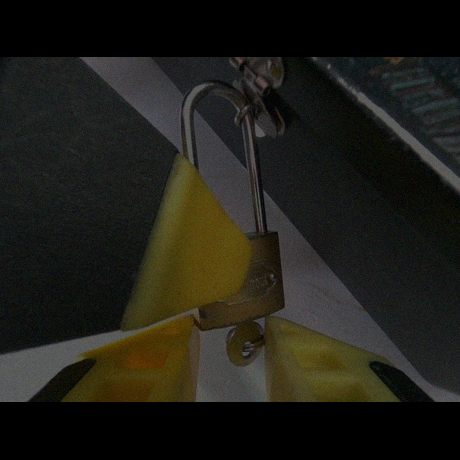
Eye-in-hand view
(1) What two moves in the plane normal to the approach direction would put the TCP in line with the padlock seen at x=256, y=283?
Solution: right: 7 mm; up: 19 mm
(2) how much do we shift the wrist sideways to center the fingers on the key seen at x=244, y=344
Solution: right: 4 mm
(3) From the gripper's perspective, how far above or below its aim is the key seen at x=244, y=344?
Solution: down: 2 mm
